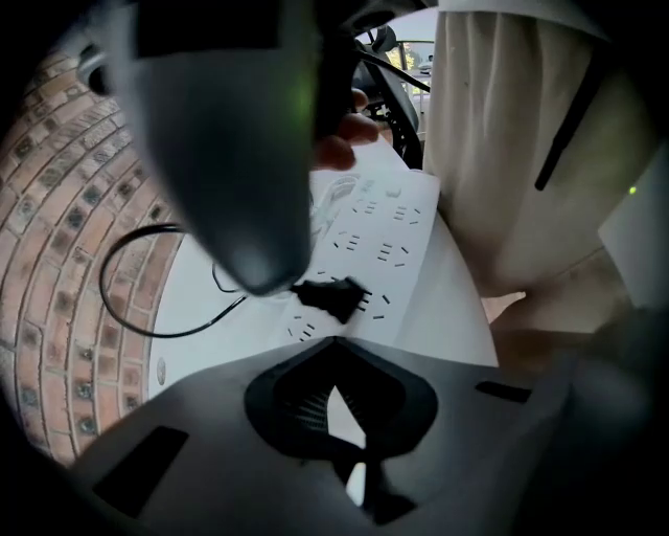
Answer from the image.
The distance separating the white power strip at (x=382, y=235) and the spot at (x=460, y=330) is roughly 11.7 centimetres.
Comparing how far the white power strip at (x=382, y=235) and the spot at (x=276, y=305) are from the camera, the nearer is the white power strip at (x=382, y=235).
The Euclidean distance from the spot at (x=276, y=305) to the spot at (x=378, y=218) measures 15.2 centimetres.
